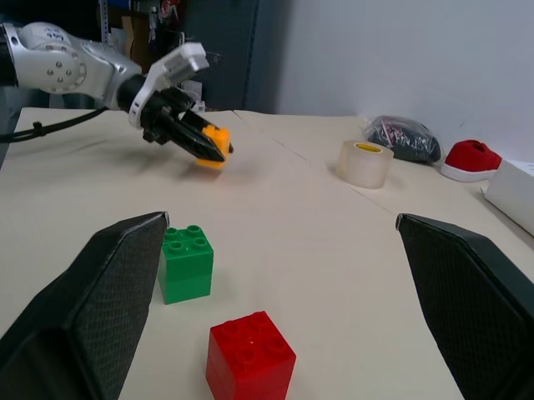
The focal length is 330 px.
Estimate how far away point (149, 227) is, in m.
0.09
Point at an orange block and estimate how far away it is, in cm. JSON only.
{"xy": [219, 137], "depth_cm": 37.7}
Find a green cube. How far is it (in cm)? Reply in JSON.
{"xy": [186, 268], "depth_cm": 20.9}
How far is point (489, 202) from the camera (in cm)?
47.5
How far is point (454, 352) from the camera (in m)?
0.07
